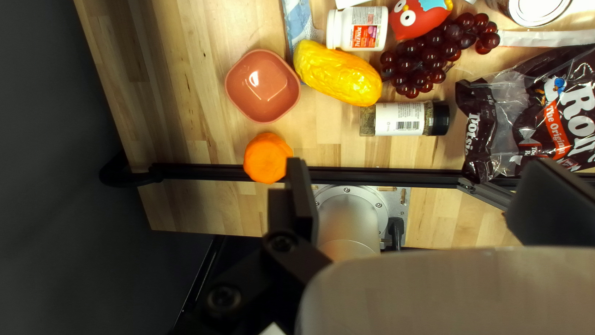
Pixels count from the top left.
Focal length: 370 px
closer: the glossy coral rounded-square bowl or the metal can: the metal can
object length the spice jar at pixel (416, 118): 10.5 centimeters
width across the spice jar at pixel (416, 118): 4.1 centimeters
